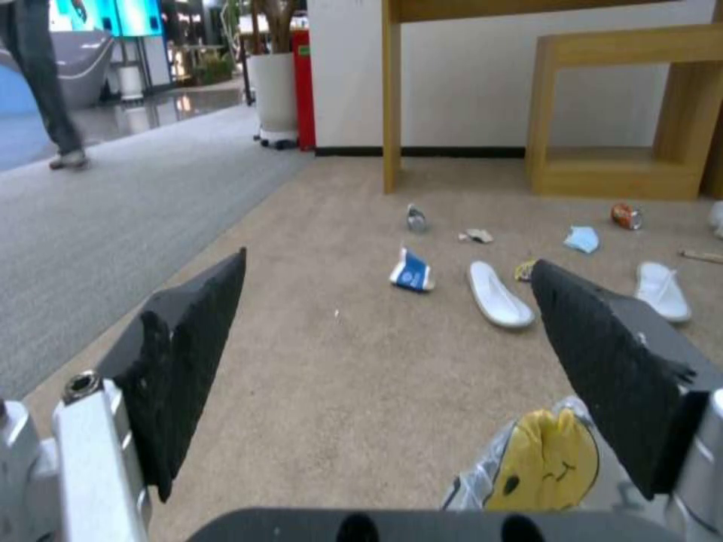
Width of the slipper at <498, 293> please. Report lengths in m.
0.092 metres
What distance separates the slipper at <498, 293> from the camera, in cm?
92.1 centimetres
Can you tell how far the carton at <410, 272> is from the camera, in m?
1.022 metres
